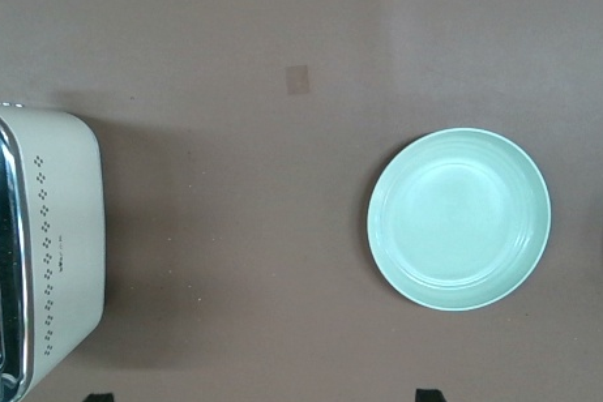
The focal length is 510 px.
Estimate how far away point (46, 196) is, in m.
0.41
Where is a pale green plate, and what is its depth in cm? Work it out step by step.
Pixel: (460, 206)
Edge pixels: (368, 219), (550, 219)
Apparent size = 550 - 368 = 182 px
Real size ≈ 19.8 cm
Distance from the camera = focal length * real size / apparent size = 510 * 19.8 / 182 = 55.5 cm
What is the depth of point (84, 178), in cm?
48.4
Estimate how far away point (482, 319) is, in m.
0.58
